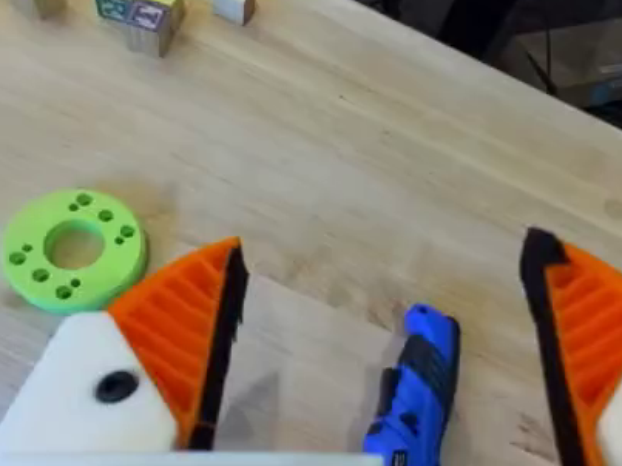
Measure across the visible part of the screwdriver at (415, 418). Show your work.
True span ≈ 4.8 cm
Edge pixels: (376, 411), (446, 425)
Span in the image = √((446 - 376)² + (425 - 411)²) = 71 px
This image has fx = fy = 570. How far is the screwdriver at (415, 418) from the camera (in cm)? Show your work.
Distance from the camera = focal length × true span / span in the image = 570 × 4.8 / 71 = 38.5 cm
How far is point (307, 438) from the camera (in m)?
0.39
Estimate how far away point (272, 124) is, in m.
0.49
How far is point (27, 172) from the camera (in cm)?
41.5
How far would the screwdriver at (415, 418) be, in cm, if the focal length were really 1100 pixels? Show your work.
Distance from the camera = focal length × true span / span in the image = 1100 × 4.8 / 71 = 74.4 cm
